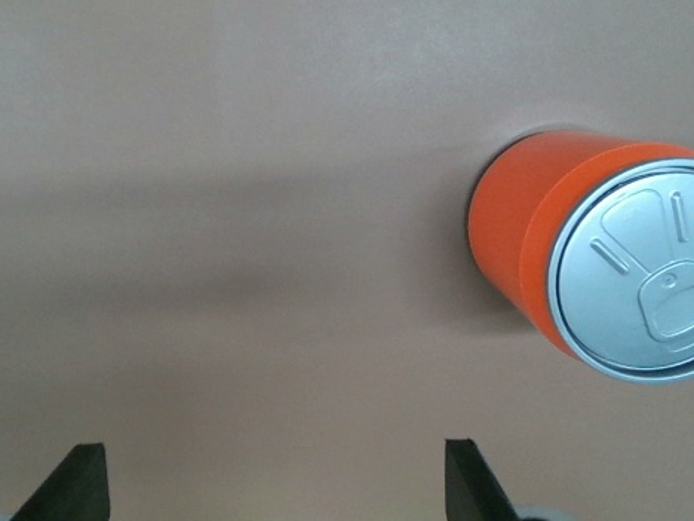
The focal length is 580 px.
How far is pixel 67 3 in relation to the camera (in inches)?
20.89

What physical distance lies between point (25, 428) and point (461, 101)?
1.994 ft

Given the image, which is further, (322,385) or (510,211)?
(322,385)

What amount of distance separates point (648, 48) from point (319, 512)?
61.3cm

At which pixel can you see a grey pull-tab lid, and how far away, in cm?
[665, 272], 41.4 cm

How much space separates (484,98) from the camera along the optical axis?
56.5 cm

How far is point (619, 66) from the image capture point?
560 mm

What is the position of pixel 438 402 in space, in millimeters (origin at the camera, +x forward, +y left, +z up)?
(654, -101, -159)

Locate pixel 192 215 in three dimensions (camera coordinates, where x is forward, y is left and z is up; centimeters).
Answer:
(59.0, 16.2, 4.7)

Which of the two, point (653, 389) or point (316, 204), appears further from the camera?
point (653, 389)

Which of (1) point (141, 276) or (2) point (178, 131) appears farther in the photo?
(1) point (141, 276)

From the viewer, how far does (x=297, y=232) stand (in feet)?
1.959

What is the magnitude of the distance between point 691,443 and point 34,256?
2.490 ft

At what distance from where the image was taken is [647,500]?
0.694 metres

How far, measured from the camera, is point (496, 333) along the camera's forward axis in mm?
632

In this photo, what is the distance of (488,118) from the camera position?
0.570 meters

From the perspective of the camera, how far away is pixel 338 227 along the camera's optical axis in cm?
59.7

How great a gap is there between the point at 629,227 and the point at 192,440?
1.667 ft
